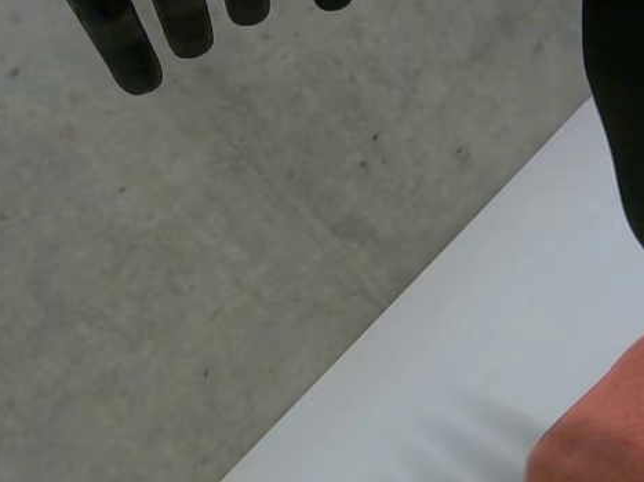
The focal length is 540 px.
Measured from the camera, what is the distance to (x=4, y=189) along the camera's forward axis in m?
0.59

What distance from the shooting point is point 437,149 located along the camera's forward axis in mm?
705

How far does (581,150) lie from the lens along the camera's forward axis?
0.60 meters

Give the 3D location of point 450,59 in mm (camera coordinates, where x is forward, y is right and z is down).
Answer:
(712, 173, -246)

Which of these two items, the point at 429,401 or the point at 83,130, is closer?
the point at 429,401

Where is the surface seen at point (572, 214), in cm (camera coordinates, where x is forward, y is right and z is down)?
(48.2, 22.9, -2.5)

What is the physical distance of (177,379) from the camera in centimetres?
62.7

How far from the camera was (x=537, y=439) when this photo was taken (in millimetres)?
299

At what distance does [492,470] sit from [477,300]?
204mm

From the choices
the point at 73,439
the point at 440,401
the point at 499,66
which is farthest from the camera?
the point at 499,66

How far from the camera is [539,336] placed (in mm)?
370

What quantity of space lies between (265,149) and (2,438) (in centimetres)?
41.9

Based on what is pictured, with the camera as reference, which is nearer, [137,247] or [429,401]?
[429,401]

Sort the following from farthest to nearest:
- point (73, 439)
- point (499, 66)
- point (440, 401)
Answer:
point (499, 66) > point (73, 439) > point (440, 401)

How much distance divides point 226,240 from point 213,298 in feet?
0.23

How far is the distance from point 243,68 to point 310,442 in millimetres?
430

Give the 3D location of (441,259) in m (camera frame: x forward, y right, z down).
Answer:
(0.672, 0.150, 0.023)

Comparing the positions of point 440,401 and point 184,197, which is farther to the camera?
point 184,197

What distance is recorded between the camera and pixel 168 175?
0.63 m

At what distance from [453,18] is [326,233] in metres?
0.34

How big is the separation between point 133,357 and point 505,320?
0.41m

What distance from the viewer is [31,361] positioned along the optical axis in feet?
1.95

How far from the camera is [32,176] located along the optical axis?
0.60m
